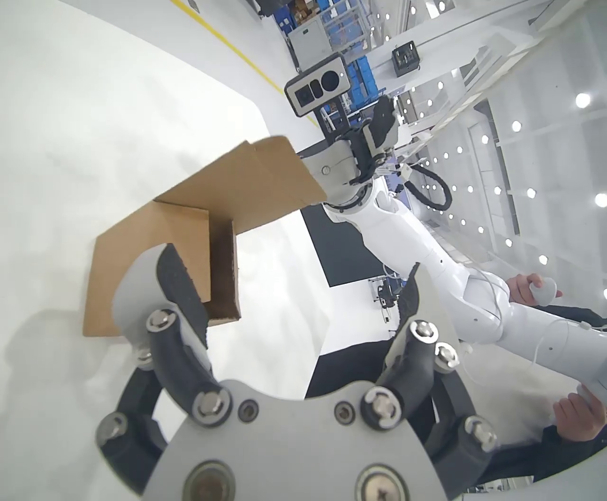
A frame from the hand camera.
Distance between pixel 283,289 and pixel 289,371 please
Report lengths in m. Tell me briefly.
roughly 0.143 m
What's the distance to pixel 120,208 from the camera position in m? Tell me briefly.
Depth: 0.210 m.
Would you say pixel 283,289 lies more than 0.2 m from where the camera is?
Yes.
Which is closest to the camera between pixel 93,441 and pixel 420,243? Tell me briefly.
pixel 93,441
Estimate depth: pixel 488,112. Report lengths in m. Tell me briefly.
About 4.993 m from the camera.
